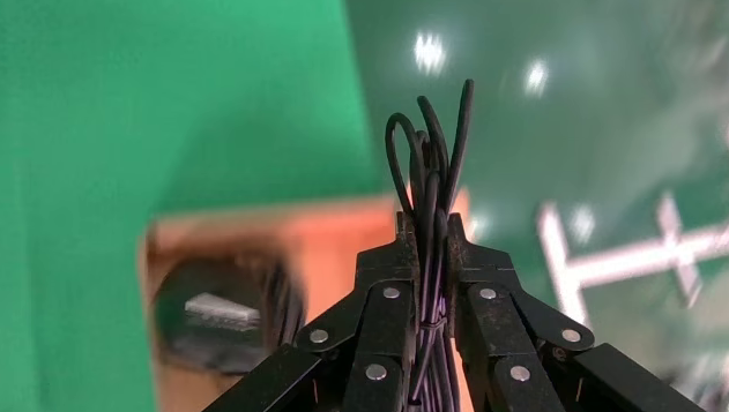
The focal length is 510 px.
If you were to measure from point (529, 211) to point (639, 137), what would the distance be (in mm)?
732

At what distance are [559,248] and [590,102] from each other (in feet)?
2.280

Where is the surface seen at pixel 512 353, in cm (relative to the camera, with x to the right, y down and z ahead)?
(2.7, 2.7, 9.0)

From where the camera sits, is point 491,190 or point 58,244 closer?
point 58,244

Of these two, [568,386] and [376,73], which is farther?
[376,73]

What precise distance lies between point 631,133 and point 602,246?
21.85 inches

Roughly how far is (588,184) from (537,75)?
0.458 m

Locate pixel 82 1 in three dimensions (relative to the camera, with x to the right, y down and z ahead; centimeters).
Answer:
(-18.6, -13.5, 34.8)

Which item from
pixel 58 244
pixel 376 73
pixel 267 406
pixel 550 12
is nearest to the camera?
pixel 267 406

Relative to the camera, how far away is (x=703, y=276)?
1852 mm

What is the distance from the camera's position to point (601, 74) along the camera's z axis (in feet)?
6.755

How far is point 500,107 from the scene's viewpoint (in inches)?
68.85

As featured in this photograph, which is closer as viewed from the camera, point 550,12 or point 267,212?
point 267,212

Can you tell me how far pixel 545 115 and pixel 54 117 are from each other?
1778mm

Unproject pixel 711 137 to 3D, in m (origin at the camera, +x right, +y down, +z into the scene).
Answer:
(1.522, -0.300, 2.118)

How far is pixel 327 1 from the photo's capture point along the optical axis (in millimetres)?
485

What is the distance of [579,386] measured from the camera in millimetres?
92

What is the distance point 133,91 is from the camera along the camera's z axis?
350mm

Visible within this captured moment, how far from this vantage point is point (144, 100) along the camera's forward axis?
35.2cm

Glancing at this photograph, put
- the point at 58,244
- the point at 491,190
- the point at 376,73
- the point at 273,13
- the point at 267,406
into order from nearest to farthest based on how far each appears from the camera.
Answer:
the point at 267,406 → the point at 58,244 → the point at 273,13 → the point at 376,73 → the point at 491,190

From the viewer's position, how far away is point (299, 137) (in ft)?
1.382

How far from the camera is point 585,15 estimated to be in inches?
83.87

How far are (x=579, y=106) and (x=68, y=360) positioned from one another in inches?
79.05
